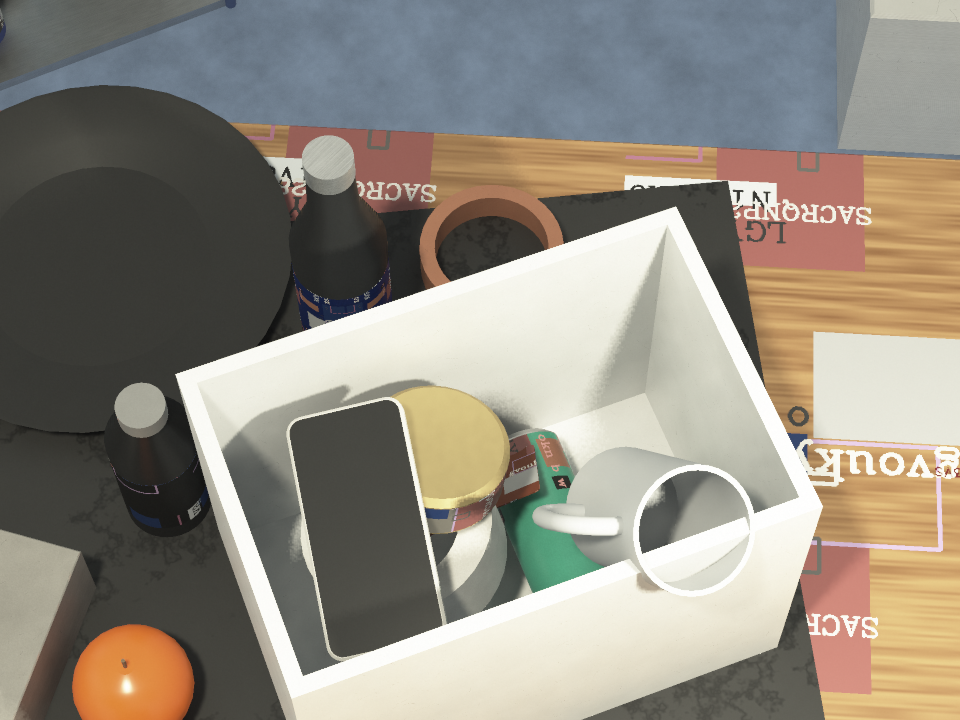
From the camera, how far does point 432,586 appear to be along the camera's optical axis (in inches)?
49.44

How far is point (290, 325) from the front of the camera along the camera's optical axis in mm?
1517

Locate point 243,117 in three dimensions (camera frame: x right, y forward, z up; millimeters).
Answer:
(-280, 2692, 287)

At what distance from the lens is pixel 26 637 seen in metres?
1.35

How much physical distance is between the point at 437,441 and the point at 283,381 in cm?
9.4

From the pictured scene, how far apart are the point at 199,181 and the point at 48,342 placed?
154 mm

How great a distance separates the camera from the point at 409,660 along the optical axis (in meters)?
1.19

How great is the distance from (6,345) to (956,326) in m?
0.63

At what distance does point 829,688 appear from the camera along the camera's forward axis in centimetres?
140.1

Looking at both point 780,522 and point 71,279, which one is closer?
point 780,522

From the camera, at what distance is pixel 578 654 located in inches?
50.40

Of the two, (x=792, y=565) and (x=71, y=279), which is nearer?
(x=792, y=565)

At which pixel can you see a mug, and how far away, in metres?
(665, 517), 1.299 metres

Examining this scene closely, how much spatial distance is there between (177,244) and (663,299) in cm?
36.5

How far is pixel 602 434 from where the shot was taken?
1.48 metres

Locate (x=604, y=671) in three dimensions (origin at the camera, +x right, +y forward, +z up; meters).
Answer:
(0.073, 1.325, -0.182)

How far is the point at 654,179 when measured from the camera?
1.57m

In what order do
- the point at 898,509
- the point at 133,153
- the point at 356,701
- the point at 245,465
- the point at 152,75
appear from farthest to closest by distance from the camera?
1. the point at 152,75
2. the point at 133,153
3. the point at 898,509
4. the point at 245,465
5. the point at 356,701
